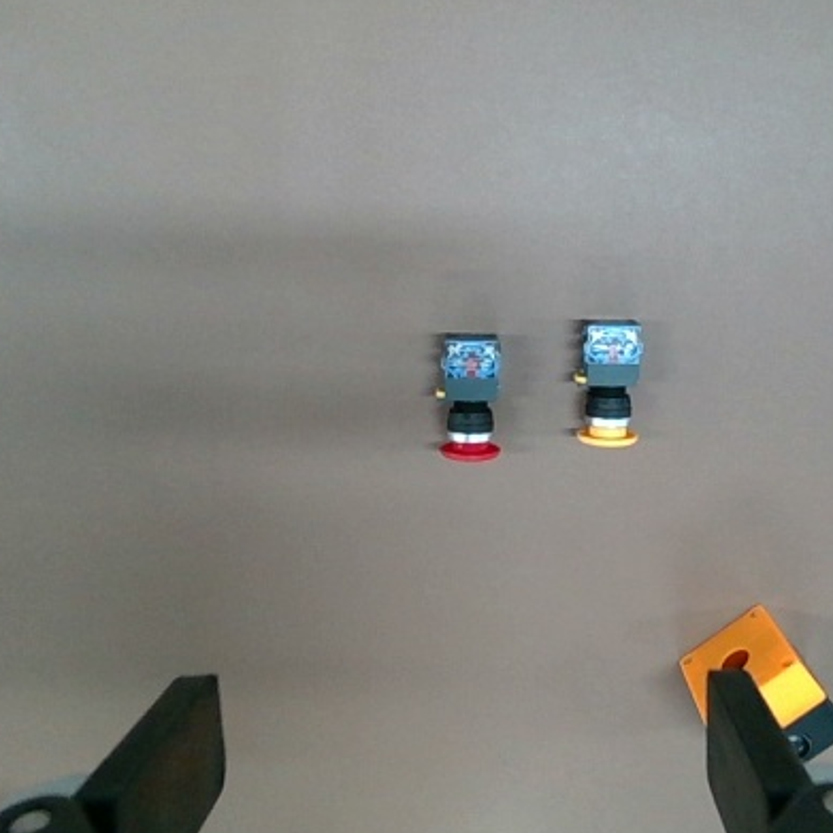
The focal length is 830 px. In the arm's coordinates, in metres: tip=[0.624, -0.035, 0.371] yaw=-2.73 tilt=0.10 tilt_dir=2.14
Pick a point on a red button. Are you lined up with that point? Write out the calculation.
Red button: pixel (469, 397)
Where the gripper would land: (485, 363)
Offset right in the picture ~ -0.010 m
Offset up in the picture ~ -0.021 m
Picture right, in the arm's axes = (cos(yaw), sin(yaw)) = (cos(-2.73), sin(-2.73)) = (-0.916, -0.400)
Picture up, in the arm's axes = (-sin(yaw), cos(yaw)) = (0.400, -0.916)
Move = offset right * picture right + offset up * picture up = -0.010 * (-0.916, -0.400) + (-0.021) * (0.400, -0.916) = (0.001, 0.023) m
New position = tip + move = (0.624, -0.035) + (0.001, 0.023) = (0.625, -0.012) m
Distance to move = sqrt(0.001**2 + 0.023**2) = 0.023 m
Lined up (within 0.02 m)? 0.023 >= 0.02, so no
